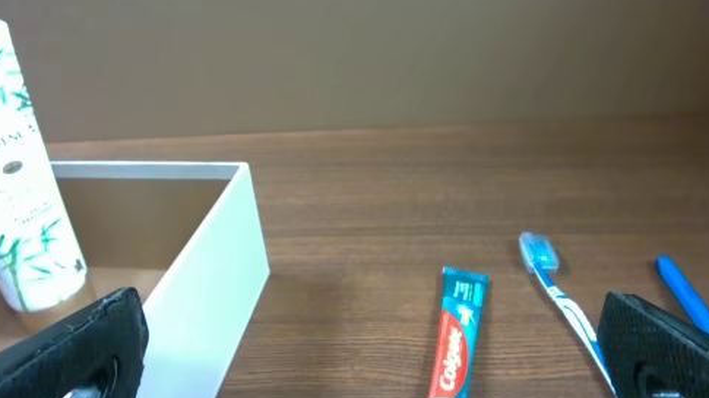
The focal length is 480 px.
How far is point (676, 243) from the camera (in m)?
0.394
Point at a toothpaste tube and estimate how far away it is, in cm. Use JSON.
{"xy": [465, 284], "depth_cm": 34.8}
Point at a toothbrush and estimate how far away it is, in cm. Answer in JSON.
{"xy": [540, 256], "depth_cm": 37.3}
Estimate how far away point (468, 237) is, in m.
0.413
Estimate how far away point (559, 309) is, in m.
0.336
